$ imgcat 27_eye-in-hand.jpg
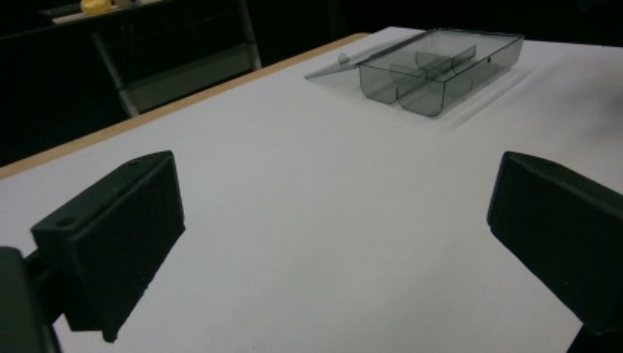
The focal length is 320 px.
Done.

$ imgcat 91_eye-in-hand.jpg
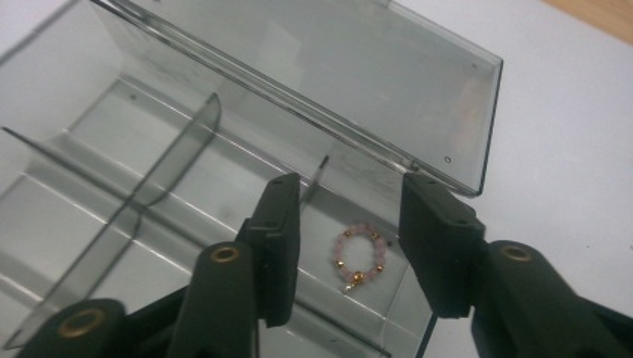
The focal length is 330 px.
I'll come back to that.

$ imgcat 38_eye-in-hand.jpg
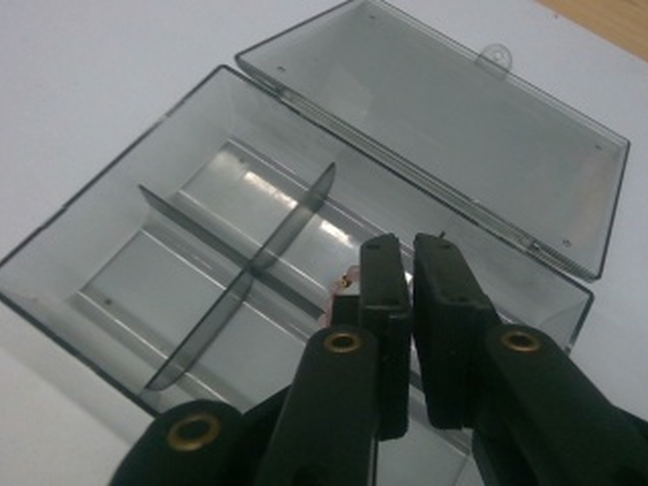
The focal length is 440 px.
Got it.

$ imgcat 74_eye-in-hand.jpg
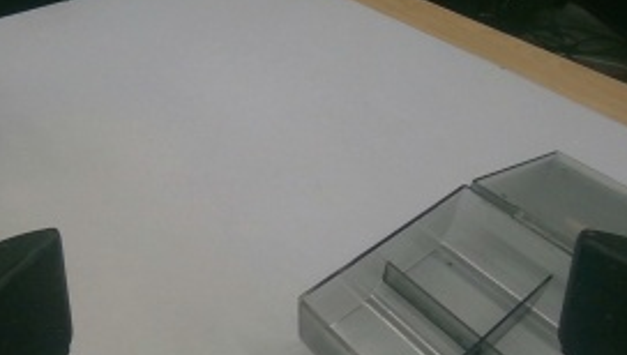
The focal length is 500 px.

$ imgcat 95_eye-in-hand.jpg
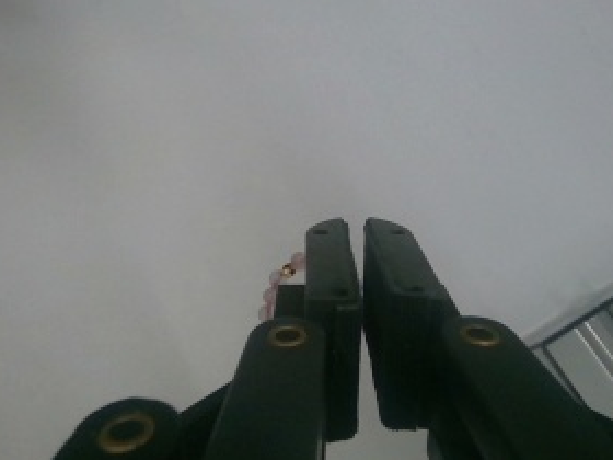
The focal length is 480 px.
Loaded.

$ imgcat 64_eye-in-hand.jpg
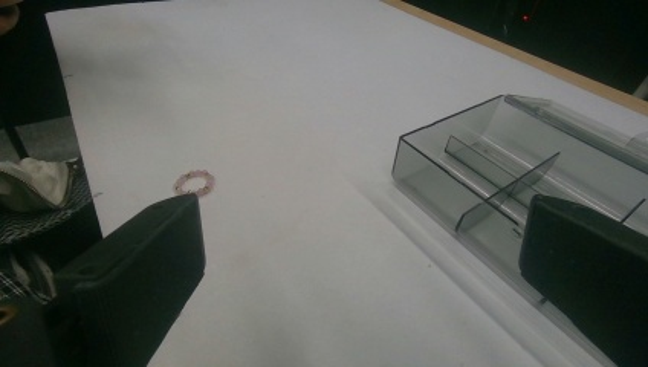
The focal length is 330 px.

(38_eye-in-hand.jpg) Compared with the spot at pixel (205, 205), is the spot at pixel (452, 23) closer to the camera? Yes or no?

No.

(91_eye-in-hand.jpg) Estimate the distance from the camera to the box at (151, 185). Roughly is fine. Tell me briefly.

About 137 mm from the camera.

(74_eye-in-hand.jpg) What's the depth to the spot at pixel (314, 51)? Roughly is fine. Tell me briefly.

Approximately 489 mm.

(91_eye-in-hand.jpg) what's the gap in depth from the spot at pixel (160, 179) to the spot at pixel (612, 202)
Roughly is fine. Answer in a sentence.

That's about 44 mm.

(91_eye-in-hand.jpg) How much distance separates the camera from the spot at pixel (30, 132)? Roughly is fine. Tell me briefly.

About 156 mm.

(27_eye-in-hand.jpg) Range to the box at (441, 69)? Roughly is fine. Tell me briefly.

Maybe 458 mm.

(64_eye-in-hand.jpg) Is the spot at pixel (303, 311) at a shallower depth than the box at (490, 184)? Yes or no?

Yes.

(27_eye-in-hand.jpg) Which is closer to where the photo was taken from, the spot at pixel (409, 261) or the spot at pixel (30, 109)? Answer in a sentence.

The spot at pixel (409, 261) is closer.

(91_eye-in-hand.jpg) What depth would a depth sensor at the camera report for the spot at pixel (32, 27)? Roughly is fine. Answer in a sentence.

I'd say 175 mm.

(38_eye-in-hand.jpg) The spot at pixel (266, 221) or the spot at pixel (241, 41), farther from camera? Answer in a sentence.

The spot at pixel (241, 41) is further away.

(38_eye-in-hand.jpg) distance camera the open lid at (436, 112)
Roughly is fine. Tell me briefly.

Roughly 242 mm from the viewpoint.

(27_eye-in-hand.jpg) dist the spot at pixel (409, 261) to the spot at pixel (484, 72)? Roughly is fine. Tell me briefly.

285 mm

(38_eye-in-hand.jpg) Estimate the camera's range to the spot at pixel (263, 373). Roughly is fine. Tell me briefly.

Maybe 188 mm.

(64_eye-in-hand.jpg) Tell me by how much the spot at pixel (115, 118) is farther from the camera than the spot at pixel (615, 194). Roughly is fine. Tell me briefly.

Estimated 55 mm.

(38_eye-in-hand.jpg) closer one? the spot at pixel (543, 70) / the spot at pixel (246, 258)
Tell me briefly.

Looks like the spot at pixel (246, 258).

